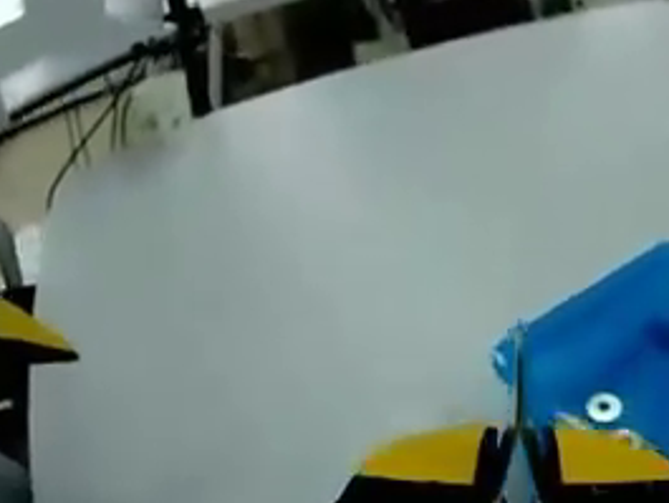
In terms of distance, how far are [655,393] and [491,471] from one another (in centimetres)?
18.4

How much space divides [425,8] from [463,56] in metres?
1.67

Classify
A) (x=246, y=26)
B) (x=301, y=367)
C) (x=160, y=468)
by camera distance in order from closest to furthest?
(x=160, y=468), (x=301, y=367), (x=246, y=26)

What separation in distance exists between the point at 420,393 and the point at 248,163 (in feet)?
1.12

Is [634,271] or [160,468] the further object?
[160,468]

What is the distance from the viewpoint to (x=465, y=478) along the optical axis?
3.21 inches

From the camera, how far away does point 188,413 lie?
0.29 m

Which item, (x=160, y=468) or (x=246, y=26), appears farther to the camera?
(x=246, y=26)

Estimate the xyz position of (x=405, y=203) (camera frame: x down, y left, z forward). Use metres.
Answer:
(-0.037, -0.055, 0.413)

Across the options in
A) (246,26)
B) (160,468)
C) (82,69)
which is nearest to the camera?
(160,468)

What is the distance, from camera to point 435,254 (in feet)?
1.16

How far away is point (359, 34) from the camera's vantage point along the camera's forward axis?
2245mm

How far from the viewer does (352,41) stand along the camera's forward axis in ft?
7.26

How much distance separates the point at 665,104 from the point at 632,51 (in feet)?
0.66

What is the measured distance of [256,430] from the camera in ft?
0.88

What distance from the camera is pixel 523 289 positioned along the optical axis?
0.30 meters

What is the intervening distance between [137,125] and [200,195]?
163mm

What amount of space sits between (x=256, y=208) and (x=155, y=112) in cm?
21.4

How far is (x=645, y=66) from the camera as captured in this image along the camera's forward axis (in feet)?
1.82

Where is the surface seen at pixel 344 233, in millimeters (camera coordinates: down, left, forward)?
(-13, -7, 395)

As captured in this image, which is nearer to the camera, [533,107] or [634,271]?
[634,271]

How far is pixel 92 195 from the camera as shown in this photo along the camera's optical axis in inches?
22.08

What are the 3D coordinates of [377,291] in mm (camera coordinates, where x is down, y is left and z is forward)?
(25, -26, 336)
